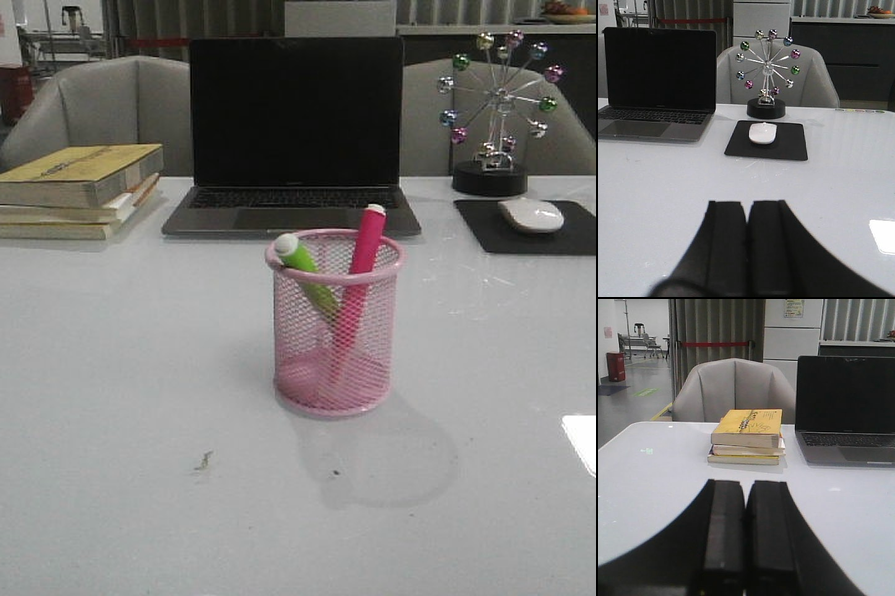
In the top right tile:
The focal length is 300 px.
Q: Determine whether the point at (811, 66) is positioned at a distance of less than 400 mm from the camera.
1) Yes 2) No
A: 2
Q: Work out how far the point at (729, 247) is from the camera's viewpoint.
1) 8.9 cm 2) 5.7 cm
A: 1
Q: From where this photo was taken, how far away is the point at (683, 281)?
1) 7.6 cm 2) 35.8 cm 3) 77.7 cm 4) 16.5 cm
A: 1
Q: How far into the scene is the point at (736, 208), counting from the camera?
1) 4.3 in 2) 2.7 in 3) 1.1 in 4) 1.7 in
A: 1
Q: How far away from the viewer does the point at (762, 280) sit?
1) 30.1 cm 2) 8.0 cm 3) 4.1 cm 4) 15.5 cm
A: 2
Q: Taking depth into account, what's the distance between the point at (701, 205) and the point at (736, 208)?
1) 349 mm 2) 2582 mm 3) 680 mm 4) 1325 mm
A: 1
